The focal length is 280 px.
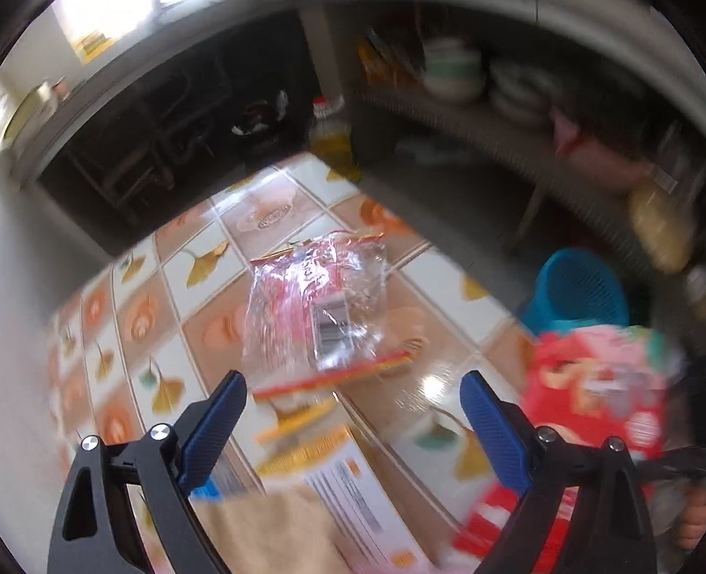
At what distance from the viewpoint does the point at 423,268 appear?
0.229 meters

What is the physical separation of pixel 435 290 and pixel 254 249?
0.173 m

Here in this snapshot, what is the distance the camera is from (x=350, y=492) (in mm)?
152

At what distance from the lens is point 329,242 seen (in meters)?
0.255

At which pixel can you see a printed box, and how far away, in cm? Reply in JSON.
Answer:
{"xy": [344, 477], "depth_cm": 15.9}

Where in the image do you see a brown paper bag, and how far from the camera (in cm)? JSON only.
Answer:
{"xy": [276, 537], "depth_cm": 13.8}

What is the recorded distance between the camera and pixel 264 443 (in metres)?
0.176

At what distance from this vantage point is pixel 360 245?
24.8 cm

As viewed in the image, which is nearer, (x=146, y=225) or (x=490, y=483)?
(x=490, y=483)

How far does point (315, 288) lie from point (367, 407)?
0.105m

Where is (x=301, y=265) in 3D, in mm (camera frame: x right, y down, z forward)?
(-45, -19, 246)

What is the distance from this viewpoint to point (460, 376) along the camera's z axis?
182 millimetres

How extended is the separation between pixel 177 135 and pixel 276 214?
1.063 m

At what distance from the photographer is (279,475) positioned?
163 millimetres

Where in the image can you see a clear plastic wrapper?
[313, 307]

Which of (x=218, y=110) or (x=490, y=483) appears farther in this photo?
(x=218, y=110)

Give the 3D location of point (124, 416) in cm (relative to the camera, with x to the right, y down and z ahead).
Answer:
(-23.4, 12.9, 19.4)

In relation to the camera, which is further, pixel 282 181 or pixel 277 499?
pixel 282 181

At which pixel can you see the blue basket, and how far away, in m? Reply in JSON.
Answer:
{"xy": [579, 293], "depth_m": 0.538}

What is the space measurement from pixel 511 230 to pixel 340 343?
810 mm

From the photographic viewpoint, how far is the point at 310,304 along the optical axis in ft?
0.743

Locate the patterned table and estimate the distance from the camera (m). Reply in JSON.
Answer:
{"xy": [203, 265], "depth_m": 0.266}
